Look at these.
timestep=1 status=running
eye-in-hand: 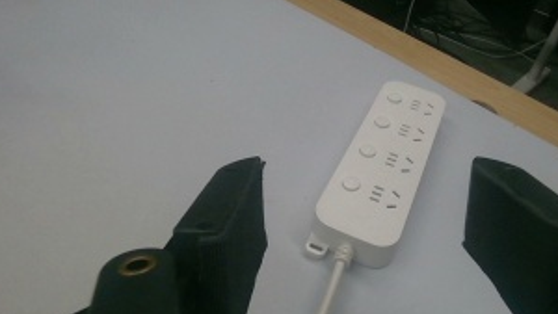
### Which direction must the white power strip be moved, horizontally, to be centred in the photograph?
Left

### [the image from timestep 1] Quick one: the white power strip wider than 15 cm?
No

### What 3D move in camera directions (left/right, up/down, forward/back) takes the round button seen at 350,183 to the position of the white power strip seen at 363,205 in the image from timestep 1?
0.9 cm to the right, 1.6 cm down, 1.2 cm back

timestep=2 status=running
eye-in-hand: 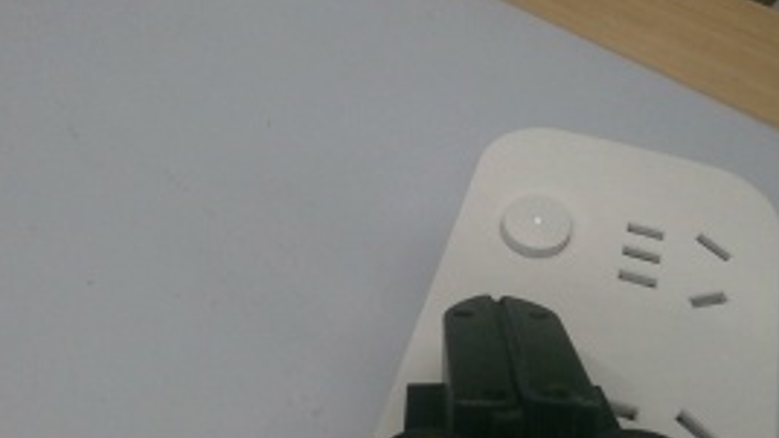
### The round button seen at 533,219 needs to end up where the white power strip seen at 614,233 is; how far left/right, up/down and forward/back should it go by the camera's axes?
1.7 cm to the right, 0.3 cm down, 0.1 cm forward

